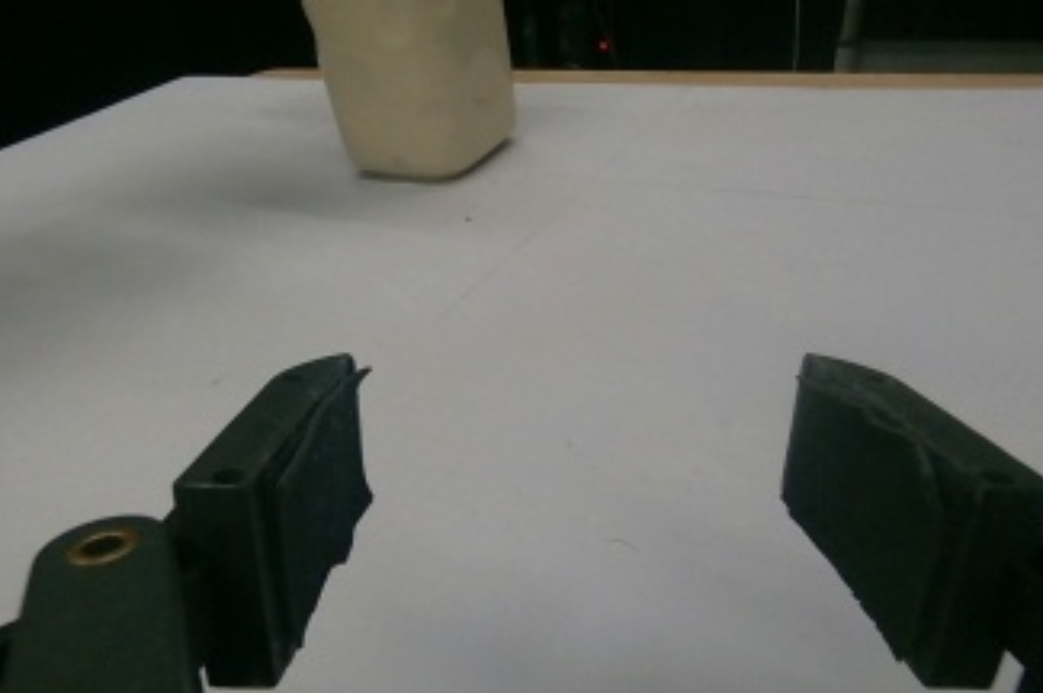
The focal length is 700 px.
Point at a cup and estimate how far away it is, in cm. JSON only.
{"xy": [418, 81], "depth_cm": 32.9}
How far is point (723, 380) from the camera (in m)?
0.21
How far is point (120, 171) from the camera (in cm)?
46.0
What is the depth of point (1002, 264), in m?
0.23
